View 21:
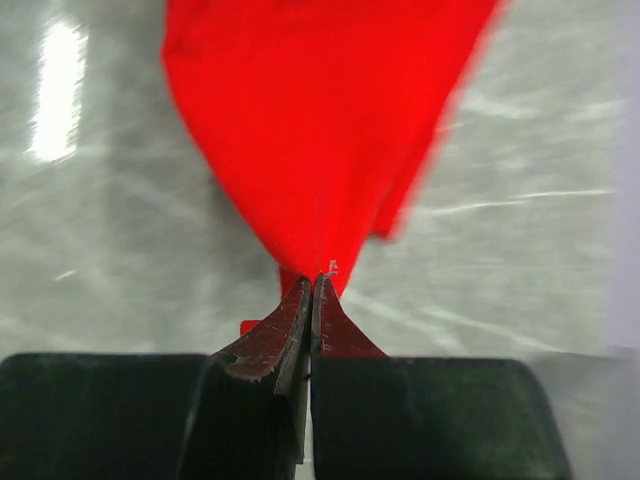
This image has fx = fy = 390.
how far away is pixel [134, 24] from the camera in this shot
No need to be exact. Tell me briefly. Estimated at 30 centimetres.
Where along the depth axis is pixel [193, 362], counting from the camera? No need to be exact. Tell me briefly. It's roughly 3 centimetres from the lens.
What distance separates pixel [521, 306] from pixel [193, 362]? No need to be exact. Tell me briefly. roughly 51 centimetres
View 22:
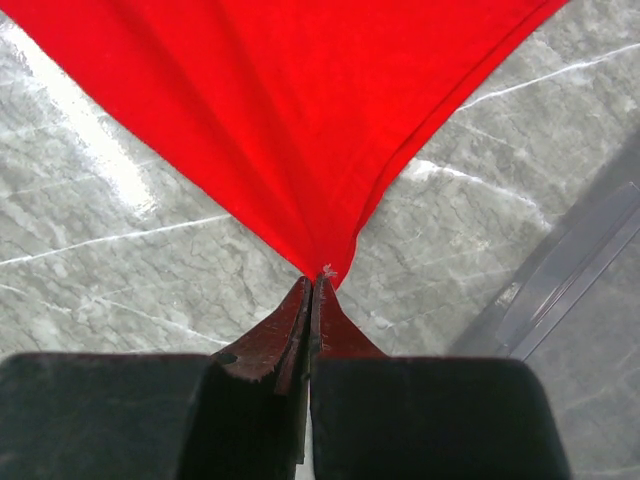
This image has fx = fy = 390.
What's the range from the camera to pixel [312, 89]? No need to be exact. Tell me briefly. 24 centimetres or so.
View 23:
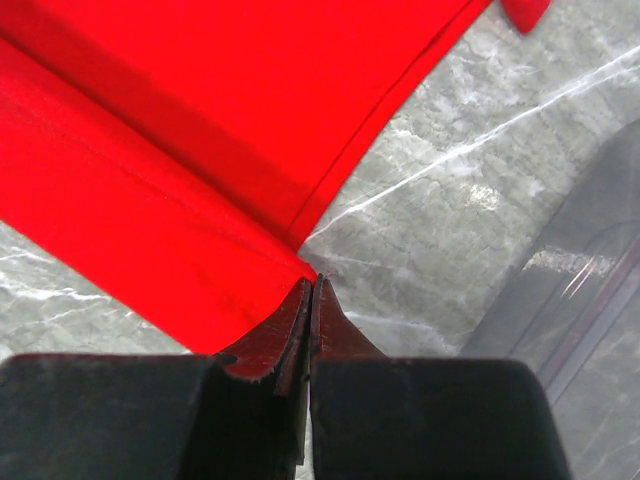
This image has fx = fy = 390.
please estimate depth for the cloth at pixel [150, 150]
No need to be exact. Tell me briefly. Somewhere near 17 centimetres.
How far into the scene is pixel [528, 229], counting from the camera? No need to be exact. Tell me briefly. Maybe 20 centimetres.
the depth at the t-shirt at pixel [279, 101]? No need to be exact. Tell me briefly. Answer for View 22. About 24 centimetres.
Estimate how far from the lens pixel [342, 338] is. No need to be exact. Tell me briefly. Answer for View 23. 9 centimetres or so.
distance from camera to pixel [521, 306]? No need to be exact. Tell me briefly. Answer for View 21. Close to 47 centimetres.
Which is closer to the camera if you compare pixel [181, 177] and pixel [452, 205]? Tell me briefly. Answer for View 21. pixel [181, 177]
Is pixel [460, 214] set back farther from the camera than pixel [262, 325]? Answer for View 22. Yes.
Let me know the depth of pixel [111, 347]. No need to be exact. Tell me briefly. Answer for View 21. Looks like 30 centimetres.
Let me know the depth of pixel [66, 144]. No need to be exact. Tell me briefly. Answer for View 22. Looks like 24 centimetres.
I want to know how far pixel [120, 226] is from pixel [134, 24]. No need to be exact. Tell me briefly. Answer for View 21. Just about 16 centimetres.
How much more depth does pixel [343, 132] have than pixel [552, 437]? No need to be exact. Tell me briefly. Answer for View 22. Around 21 centimetres deeper.
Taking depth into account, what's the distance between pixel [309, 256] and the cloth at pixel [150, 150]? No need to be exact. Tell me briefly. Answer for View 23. I'd say 9 centimetres.
